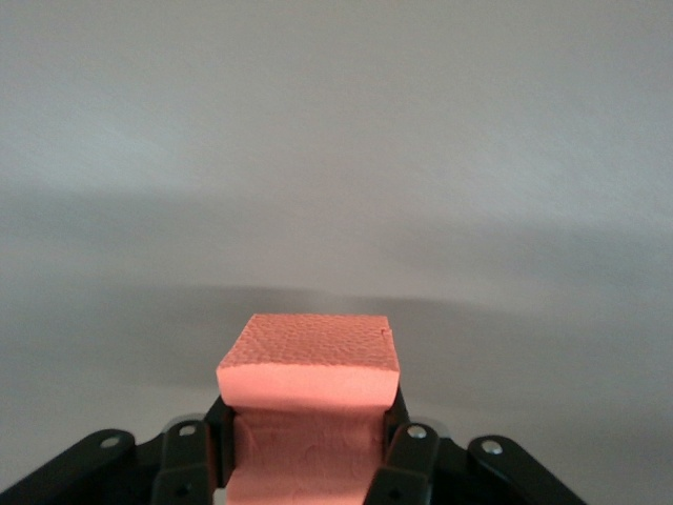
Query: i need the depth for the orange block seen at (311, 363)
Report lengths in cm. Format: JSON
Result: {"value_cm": 13}
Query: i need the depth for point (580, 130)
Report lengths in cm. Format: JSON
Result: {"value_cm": 24}
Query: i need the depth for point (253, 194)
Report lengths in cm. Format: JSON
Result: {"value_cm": 25}
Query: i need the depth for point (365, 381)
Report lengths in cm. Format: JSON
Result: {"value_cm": 13}
